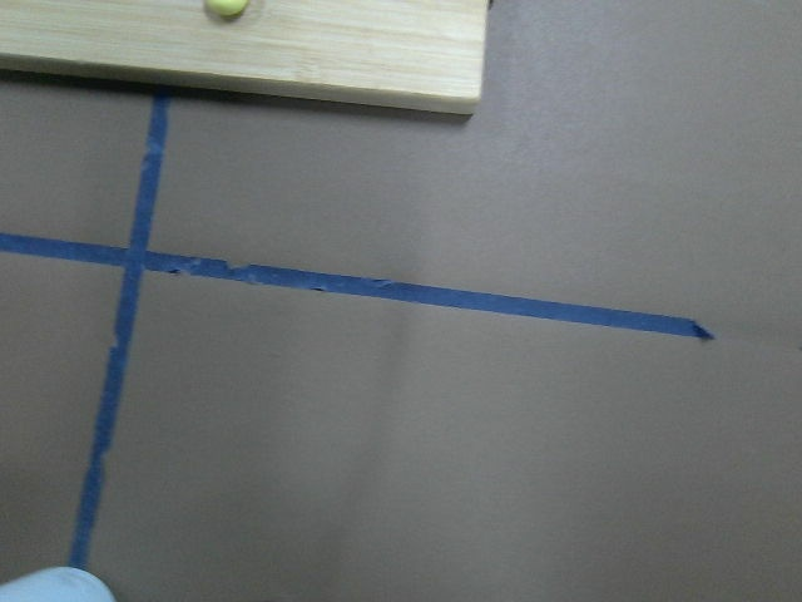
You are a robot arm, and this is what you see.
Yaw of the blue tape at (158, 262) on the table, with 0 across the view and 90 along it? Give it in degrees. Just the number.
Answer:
7
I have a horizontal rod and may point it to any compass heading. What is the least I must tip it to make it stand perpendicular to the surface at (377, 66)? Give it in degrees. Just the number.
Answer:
90
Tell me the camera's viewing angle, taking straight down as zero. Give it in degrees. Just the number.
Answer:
7
